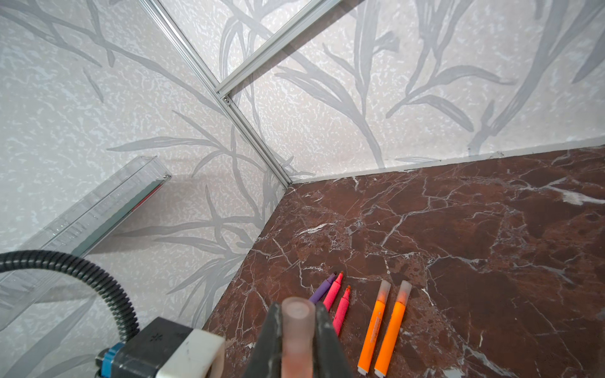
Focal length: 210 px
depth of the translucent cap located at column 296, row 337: 7 cm
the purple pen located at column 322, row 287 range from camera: 43 cm
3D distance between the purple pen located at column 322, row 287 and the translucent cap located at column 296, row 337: 39 cm
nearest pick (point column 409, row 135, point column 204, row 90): Point column 409, row 135
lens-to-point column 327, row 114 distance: 58 cm
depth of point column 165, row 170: 50 cm
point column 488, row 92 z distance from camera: 39 cm
